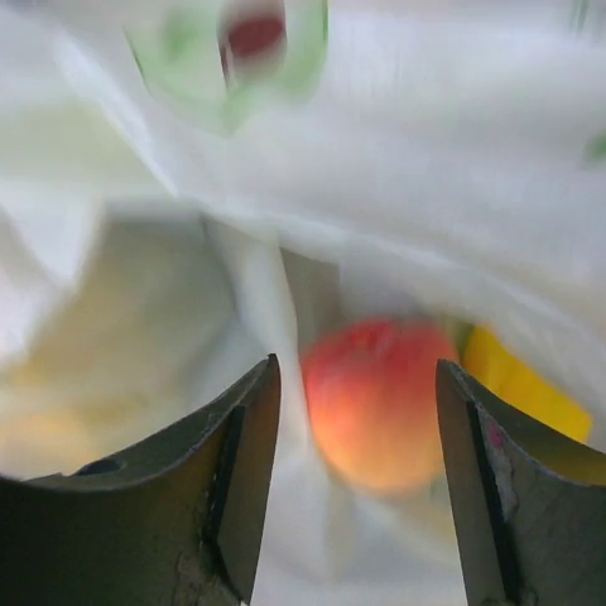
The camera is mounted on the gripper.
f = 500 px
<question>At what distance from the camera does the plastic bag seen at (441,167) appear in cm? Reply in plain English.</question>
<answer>That's 24 cm.</answer>
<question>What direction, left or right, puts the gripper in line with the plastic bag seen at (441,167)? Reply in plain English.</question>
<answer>Right, as far as I can tell.</answer>
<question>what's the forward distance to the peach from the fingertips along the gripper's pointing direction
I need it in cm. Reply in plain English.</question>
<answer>Approximately 3 cm.</answer>
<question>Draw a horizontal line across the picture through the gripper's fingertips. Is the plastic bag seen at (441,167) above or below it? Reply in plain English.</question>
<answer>The plastic bag seen at (441,167) appears above the gripper's fingertips in the picture.</answer>
